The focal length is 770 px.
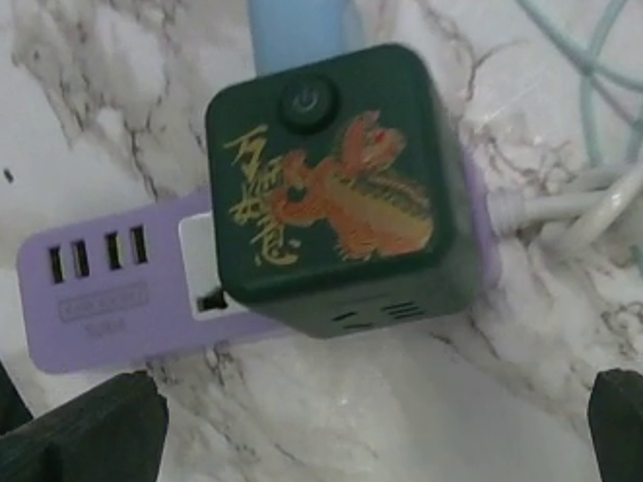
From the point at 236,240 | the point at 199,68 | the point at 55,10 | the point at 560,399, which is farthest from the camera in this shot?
the point at 55,10

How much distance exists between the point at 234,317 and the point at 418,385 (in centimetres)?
6.6

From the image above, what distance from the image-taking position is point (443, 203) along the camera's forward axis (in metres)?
0.167

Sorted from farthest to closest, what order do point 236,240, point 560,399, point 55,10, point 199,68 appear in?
point 55,10
point 199,68
point 560,399
point 236,240

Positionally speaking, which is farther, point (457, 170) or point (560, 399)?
point (560, 399)

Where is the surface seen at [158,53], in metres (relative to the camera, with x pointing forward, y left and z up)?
(0.301, 0.061, 0.070)

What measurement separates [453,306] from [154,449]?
0.091 m

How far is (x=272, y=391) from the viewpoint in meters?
0.271

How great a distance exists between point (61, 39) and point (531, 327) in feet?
0.695

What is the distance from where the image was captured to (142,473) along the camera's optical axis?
0.139m

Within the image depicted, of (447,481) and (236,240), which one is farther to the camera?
(447,481)

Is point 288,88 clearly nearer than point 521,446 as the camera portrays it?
Yes

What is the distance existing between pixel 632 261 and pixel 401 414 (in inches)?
3.63

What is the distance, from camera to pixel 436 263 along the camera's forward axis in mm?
166

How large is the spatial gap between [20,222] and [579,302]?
0.699ft

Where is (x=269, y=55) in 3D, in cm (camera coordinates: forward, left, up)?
(21.3, 1.4, 5.0)

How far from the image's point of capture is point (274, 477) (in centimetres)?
26.6

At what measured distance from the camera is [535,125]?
10.01 inches

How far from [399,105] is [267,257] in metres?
0.046

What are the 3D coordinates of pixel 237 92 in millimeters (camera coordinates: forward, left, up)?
(190, 20, 36)

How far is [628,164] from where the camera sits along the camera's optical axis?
23.9 cm

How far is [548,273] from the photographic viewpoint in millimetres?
247

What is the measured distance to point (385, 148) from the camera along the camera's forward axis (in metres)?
0.173
